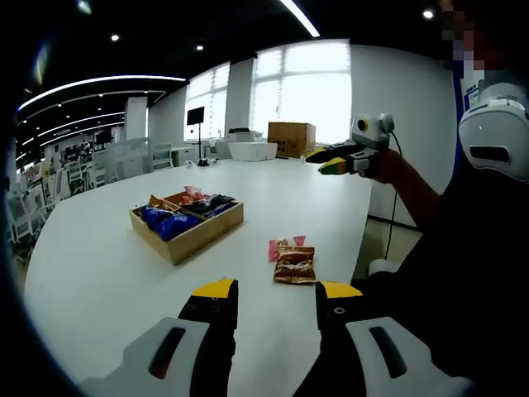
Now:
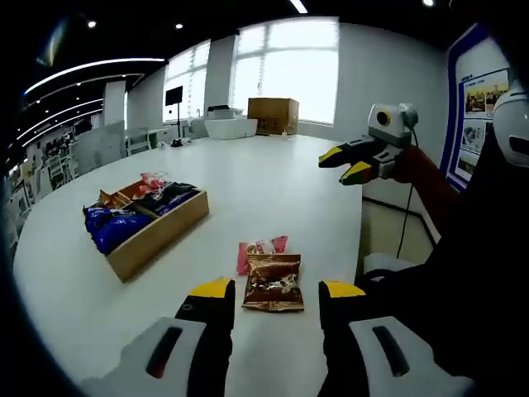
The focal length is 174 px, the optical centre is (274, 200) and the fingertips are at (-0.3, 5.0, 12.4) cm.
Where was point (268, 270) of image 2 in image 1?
[291, 256]
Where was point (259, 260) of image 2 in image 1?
[285, 250]
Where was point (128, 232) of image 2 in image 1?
[184, 227]
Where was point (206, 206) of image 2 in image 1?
[242, 215]
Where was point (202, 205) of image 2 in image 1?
[240, 214]
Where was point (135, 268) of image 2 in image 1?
[182, 257]
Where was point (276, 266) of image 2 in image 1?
[297, 254]
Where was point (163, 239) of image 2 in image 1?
[207, 237]
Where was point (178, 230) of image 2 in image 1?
[220, 231]
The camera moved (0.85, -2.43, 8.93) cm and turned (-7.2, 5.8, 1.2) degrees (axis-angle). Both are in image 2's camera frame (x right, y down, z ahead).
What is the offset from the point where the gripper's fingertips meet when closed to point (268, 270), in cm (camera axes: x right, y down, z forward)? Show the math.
In image 1: (291, 256)
Lens distortion: small
With the camera's turn undone = (291, 256) rotated by (7.2, -5.8, -1.2) degrees = (274, 232)
Shift in y = 232 − 270 = -38 px
Pixels from centre = 232 − 200 = 32 px
Depth = (focal length × move down − pixels from centre × move ahead) ÷ shift = (174 × (-2.43) − 32 × 8.93) ÷ (-38) = (-422.82 − 285.76) ÷ (-38) = -708.58 ÷ (-38) = 18.6 cm
Right of the camera ≈ -0.7 cm
Down from the camera ≈ 8.0 cm
From the fingertips = (right, down, depth) − fingertips = (-0.7, 8.0, 18.6) − (-0.3, 5.0, 12.4) = (-0.4, 3.0, 6.2) cm
Between the fingers? no
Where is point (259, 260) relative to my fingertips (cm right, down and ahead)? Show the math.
In image 1: (285, 250)
Lens distortion: small
With the camera's turn undone = (285, 250) rotated by (7.2, -5.8, -1.2) degrees = (268, 227)
Shift in y = 227 − 260 = -33 px
Pixels from centre = 227 − 200 = 27 px
Depth = (focal length × move down − pixels from centre × move ahead) ÷ shift = (174 × (-2.43) − 27 × 8.93) ÷ (-33) = (-422.82 − 241.11) ÷ (-33) = -663.93 ÷ (-33) = 20.1 cm
Right of the camera ≈ -1.8 cm
Down from the camera ≈ 7.3 cm
From the fingertips = (right, down, depth) − fingertips = (-1.8, 7.3, 20.1) − (-0.3, 5.0, 12.4) = (-1.5, 2.3, 7.7) cm
Between the fingers? no
